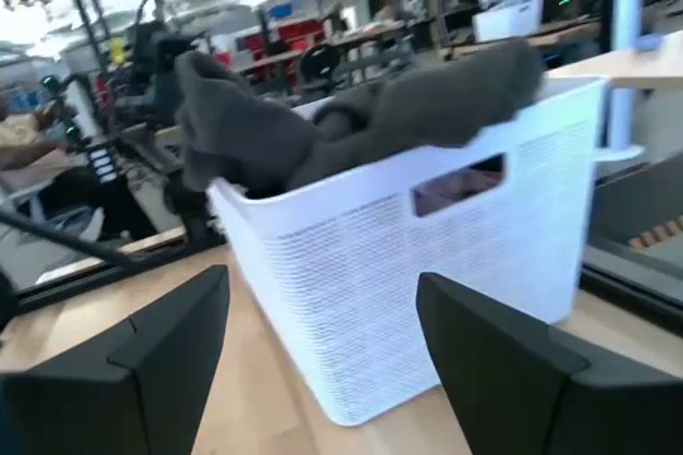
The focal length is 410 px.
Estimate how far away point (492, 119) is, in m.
0.241
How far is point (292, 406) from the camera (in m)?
0.377
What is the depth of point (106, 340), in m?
0.066
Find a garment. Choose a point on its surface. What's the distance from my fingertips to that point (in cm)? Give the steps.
Where the fingertips would meet: at (326, 299), depth ≈ 10.9 cm
Garment: at (253, 144), depth ≈ 27.6 cm
Forward = object depth - fingertip depth = 27.6 - 10.9 = 16.7 cm
Right of the fingertips ≈ -3.2 cm
Down from the fingertips ≈ -7.5 cm
Total distance = √(forward² + right² + down²) = √(16.7² + (-3.2)² + (-7.5)²) = 18.6 cm
